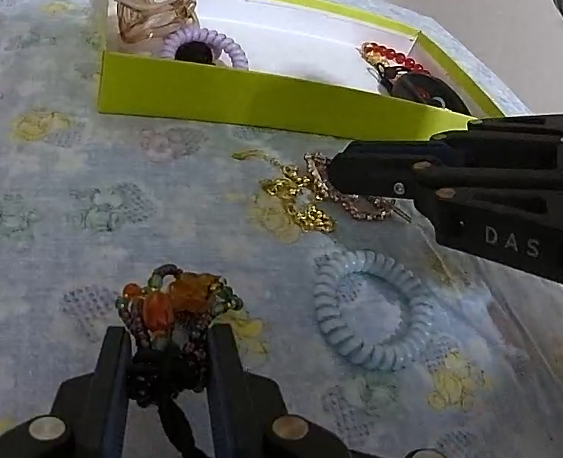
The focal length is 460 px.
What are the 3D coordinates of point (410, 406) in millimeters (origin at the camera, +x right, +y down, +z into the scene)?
(50, 63, 156)

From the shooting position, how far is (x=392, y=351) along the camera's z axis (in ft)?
0.525

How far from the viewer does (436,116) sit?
0.872 ft

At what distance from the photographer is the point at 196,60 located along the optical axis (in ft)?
0.804

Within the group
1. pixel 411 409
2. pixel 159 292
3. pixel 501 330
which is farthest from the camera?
pixel 501 330

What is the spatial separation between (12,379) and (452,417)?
15.3 centimetres

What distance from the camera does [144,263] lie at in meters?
0.156

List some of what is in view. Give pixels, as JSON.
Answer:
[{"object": "dark beaded bracelet", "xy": [180, 304]}, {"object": "pale blue coil hair tie", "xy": [371, 308]}]

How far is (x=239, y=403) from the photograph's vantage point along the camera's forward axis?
83mm

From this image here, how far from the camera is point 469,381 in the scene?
6.81 inches

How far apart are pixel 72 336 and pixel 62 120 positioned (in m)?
0.114

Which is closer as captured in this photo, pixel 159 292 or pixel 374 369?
pixel 159 292

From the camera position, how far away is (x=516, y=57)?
1.217 meters

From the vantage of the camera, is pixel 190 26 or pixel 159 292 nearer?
pixel 159 292

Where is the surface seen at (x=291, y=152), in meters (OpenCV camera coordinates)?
(0.006, -0.038, 0.234)

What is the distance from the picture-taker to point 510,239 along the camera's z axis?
0.131 meters

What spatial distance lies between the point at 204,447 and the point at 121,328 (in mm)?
45

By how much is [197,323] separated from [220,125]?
0.431 feet
